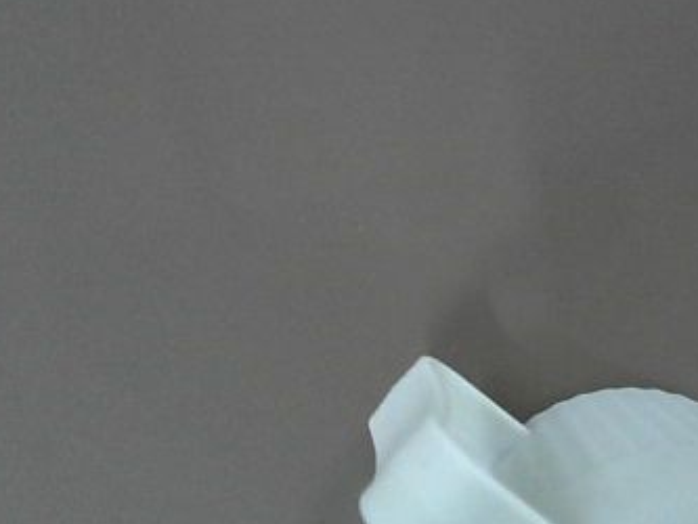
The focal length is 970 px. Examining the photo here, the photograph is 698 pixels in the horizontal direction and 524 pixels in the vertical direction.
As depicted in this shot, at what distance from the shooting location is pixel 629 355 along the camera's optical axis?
0.212 m

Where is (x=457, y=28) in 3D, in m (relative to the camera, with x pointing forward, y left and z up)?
(0.210, -0.023, 0.050)

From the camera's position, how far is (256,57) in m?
0.213

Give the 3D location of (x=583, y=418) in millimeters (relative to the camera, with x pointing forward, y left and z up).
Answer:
(191, -47, -31)

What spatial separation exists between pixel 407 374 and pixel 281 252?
0.038 meters

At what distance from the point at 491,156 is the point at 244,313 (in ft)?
0.210

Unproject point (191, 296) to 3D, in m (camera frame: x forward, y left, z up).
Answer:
(0.217, 0.034, -0.008)

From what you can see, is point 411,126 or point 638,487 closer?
point 638,487

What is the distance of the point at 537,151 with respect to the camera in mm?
211

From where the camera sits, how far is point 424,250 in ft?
0.700

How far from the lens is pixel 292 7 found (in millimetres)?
212

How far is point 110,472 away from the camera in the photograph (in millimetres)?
221

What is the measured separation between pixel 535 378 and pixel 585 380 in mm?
11

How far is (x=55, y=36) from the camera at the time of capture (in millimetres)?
215

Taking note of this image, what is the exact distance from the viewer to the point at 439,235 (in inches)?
8.38

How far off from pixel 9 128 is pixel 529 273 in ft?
0.379

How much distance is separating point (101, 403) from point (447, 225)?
0.281 ft

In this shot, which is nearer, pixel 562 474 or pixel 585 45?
pixel 562 474

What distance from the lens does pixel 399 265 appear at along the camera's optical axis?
0.214m

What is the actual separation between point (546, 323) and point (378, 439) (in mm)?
45

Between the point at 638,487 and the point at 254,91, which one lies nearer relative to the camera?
the point at 638,487
